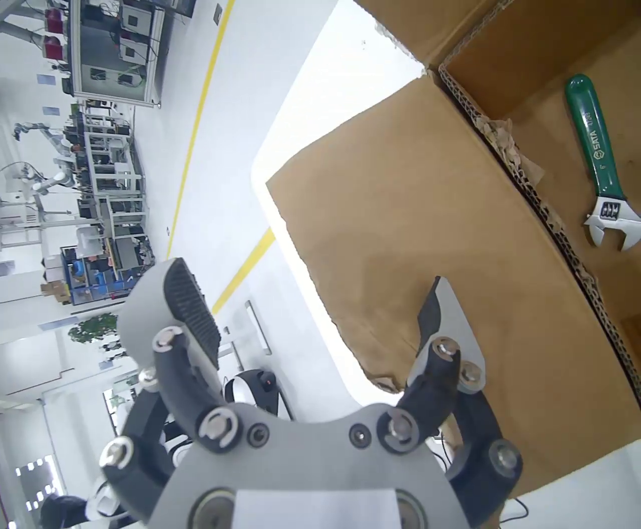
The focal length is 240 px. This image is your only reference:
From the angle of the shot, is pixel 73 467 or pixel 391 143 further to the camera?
pixel 73 467

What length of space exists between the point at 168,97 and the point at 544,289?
348.1cm

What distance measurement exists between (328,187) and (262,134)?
1.577m

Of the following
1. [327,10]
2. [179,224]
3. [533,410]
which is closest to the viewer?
[533,410]

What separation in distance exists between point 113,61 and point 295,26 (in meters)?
2.435

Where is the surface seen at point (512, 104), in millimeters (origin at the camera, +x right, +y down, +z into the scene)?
(185, -149, 204)

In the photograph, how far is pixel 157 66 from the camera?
2596 mm

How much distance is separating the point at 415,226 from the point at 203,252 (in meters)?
2.760

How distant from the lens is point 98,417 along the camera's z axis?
15.064 feet

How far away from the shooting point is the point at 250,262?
1.899 meters

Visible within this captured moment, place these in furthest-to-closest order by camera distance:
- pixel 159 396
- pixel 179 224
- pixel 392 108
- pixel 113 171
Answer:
1. pixel 113 171
2. pixel 179 224
3. pixel 392 108
4. pixel 159 396

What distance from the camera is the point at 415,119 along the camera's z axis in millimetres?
137

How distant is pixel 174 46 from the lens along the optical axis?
2.192 m

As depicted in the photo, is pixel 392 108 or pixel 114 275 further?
pixel 114 275

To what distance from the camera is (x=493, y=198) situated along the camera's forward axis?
0.122m

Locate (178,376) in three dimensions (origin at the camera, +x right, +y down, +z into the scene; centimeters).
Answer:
(-3.9, 3.2, 6.9)

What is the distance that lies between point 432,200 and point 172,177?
3.426 m

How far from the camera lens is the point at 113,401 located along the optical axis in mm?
4514

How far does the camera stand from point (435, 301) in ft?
0.327

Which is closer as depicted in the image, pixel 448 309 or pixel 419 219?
pixel 448 309

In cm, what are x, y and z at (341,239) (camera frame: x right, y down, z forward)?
(1.7, -1.6, 13.7)

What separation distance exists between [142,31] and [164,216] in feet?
7.012

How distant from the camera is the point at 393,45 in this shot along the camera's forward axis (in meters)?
0.293
